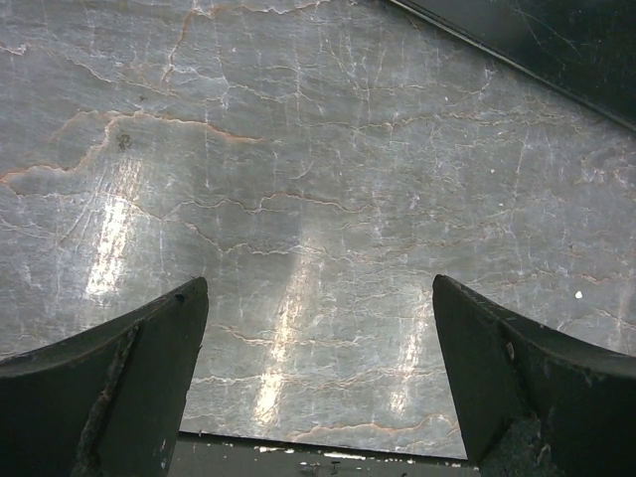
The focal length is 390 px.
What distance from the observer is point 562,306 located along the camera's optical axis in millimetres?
317

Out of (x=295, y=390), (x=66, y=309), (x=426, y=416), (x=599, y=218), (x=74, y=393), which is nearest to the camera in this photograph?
(x=74, y=393)

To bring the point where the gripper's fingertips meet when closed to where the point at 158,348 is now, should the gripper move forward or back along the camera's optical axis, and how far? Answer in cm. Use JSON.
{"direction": "back", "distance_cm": 4.2}

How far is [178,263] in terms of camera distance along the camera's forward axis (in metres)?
0.226

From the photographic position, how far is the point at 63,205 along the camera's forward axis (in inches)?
8.10

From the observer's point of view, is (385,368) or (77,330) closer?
(77,330)

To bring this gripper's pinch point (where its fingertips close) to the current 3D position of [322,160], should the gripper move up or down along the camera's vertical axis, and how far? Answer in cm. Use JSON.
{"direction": "up", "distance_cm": 6.9}

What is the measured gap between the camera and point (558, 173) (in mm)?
301

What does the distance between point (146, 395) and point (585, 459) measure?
0.097 metres

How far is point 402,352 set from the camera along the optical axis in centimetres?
27.7

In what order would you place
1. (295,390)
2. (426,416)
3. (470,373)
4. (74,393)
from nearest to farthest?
(74,393) < (470,373) < (295,390) < (426,416)

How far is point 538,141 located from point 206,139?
0.240 m

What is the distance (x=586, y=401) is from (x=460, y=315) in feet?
0.187

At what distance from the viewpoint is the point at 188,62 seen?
0.216 meters

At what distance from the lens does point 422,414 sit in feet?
0.945

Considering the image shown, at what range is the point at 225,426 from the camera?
24.5 cm

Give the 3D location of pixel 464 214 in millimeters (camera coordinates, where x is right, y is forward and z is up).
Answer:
(101, 279, 18)

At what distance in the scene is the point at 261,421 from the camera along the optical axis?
0.252 metres

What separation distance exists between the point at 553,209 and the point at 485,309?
0.241 metres

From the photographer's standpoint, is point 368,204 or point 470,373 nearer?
point 470,373

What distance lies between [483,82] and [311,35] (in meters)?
0.127

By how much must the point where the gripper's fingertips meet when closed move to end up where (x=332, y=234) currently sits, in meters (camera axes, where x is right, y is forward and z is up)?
(0.007, 0.103, 0.023)

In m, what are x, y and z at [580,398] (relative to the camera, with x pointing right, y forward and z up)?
(0.042, 0.063, -0.026)

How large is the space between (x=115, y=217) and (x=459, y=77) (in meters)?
0.237

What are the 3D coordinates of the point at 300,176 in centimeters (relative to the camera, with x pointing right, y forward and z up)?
(-1.4, 24.2, 3.9)

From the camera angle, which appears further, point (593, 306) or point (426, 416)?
point (593, 306)

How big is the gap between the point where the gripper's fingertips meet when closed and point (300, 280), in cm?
10.1
